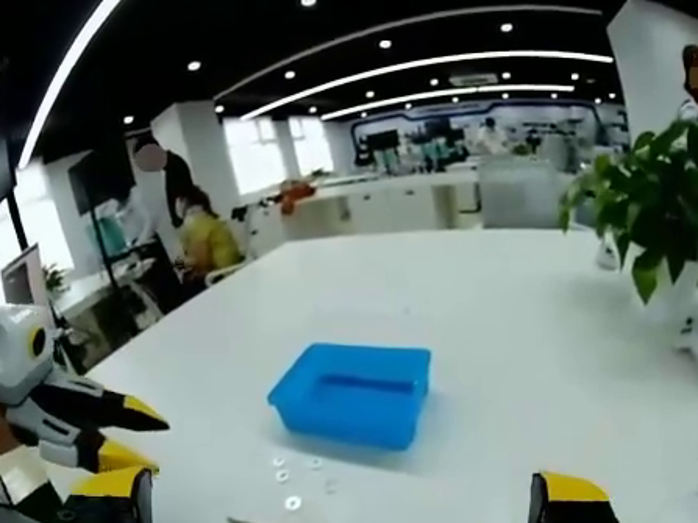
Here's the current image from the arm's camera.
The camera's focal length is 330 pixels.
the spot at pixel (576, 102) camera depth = 166.6 in.
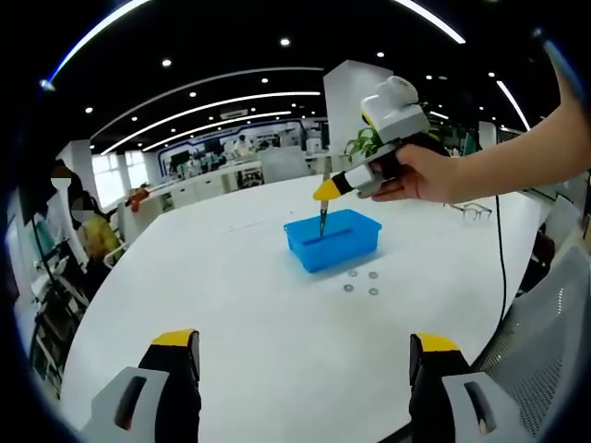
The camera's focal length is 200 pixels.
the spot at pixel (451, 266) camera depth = 11.7 in.
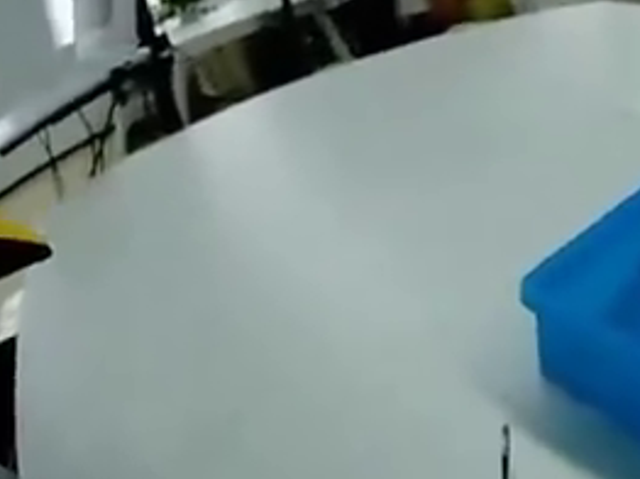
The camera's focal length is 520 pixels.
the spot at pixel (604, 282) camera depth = 8.6 in.
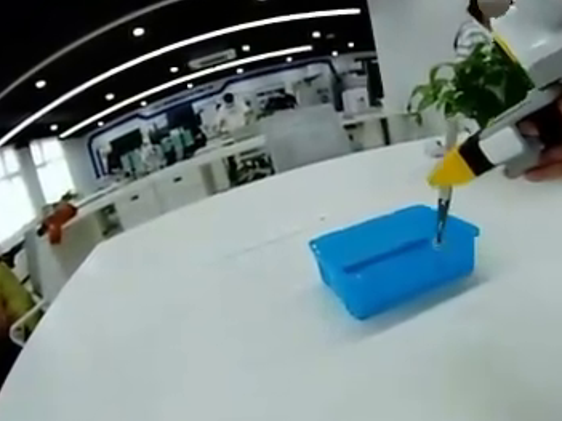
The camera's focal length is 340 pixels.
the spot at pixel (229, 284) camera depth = 19.0 in.
